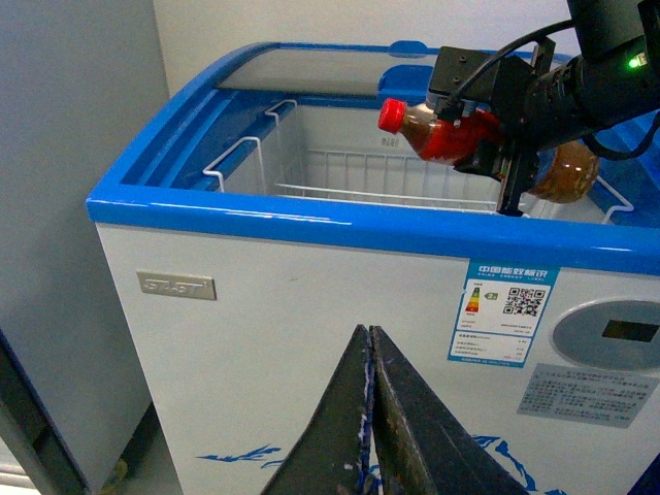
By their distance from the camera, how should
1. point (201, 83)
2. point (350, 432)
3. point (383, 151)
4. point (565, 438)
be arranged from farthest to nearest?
point (383, 151) → point (201, 83) → point (565, 438) → point (350, 432)

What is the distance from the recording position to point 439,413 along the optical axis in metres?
0.070

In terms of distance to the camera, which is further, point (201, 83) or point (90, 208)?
point (201, 83)

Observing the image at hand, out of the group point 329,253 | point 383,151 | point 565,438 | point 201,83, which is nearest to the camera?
point 329,253

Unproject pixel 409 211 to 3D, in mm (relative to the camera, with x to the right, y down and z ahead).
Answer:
(59, -30, 301)

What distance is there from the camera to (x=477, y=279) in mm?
305

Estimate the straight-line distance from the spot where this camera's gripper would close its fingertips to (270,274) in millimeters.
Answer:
237

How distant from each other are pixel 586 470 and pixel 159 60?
94.6cm

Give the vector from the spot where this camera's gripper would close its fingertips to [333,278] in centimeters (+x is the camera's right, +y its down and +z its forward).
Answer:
(-0.6, -0.1, 22.2)

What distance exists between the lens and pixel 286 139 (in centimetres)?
68.7

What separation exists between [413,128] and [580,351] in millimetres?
228

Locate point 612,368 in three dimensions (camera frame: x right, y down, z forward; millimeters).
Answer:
(230, 94, 331)

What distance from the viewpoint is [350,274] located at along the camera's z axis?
32.0 cm

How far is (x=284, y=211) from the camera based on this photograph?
30.5cm

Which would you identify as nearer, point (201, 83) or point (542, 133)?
point (542, 133)

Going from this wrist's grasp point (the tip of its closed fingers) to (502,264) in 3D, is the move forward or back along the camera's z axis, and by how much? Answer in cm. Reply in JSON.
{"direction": "forward", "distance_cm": 19.3}

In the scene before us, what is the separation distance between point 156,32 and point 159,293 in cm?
67.0

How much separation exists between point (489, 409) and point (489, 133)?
0.249m

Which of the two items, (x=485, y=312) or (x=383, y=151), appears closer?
(x=485, y=312)

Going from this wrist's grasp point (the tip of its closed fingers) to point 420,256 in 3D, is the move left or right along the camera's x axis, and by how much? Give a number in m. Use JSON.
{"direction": "right", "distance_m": 0.057}

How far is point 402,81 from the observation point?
45.9cm

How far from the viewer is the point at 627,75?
258 mm

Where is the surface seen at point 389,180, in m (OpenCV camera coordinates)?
(0.120, -0.145, 0.825)

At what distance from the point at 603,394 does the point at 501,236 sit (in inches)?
7.35

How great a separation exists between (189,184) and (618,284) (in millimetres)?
373

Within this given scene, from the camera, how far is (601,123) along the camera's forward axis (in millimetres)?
292

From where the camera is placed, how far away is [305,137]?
0.799m
